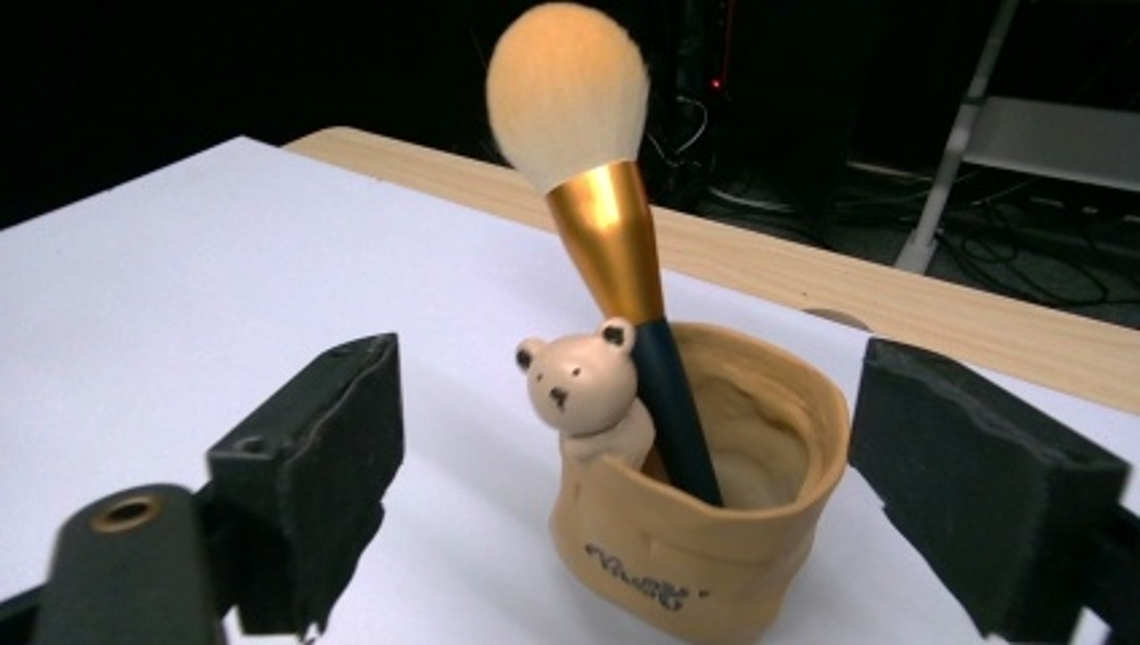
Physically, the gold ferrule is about 5 cm in length.
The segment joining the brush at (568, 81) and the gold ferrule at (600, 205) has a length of 3 cm.
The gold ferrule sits 17 cm from the camera.
